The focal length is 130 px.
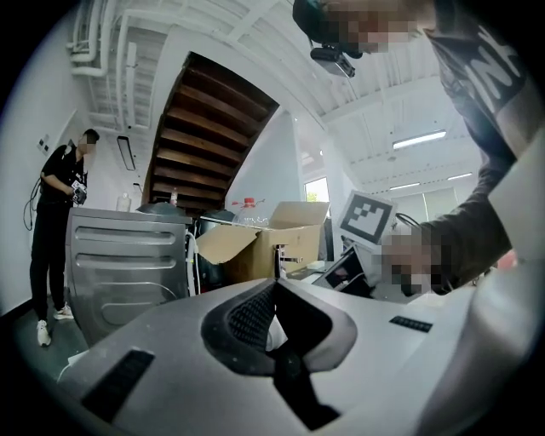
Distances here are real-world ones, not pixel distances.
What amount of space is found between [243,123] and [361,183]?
4507 millimetres

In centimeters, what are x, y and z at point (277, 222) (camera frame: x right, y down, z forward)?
(2.5, 5.4, 124.3)

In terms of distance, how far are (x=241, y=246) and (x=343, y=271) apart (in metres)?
0.413

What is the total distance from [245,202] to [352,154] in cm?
308.8

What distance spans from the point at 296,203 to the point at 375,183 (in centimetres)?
476.4

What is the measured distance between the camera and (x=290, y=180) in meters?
1.377

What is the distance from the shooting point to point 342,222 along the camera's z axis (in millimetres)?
167

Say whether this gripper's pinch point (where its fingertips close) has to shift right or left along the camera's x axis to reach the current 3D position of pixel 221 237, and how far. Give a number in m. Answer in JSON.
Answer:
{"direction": "left", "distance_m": 0.287}

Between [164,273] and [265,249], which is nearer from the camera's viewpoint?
[164,273]

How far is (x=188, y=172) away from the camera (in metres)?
1.691

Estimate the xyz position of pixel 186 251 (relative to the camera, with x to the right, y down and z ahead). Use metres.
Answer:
(-0.373, 0.146, 0.471)

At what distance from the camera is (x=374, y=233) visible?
5.38 inches

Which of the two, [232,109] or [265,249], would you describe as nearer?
[265,249]

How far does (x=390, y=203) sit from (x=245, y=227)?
619 millimetres

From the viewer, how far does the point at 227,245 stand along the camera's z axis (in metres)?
0.538

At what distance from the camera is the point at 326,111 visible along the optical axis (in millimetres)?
1598

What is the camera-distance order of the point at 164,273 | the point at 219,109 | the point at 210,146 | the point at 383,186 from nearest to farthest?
1. the point at 164,273
2. the point at 219,109
3. the point at 210,146
4. the point at 383,186

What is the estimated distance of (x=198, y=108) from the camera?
1.120 meters

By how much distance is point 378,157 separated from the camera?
2551 millimetres

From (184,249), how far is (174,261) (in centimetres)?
6.3

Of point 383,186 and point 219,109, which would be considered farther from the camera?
point 383,186

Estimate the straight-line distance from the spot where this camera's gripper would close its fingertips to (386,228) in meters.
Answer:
0.137

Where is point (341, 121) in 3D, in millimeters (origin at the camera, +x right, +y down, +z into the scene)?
(1036, -1480, 1579)

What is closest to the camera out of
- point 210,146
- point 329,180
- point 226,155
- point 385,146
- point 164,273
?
point 164,273

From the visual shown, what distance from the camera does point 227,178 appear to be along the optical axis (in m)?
2.102

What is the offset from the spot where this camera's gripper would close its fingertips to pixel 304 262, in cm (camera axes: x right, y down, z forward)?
(18.1, 23.7, 67.1)

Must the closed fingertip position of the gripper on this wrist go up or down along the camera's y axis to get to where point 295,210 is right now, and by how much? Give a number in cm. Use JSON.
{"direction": "up", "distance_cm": 11.4}
